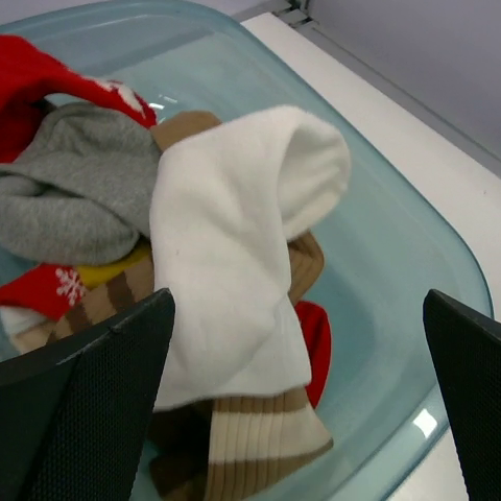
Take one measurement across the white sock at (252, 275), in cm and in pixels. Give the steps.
True span ≈ 12.2 cm
Opposite edges: (248, 115), (256, 394)
Apparent span = √((256 - 248)² + (394 - 115)²) = 279 px
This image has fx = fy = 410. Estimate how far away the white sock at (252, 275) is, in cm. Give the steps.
Depth = focal length × true span / apparent span = 410 × 12.2 / 279 = 17.9 cm
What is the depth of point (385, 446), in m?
0.190
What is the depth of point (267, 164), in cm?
17.0
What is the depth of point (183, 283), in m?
0.161
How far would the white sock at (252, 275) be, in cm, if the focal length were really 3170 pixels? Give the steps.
Depth = focal length × true span / apparent span = 3170 × 12.2 / 279 = 138.6 cm
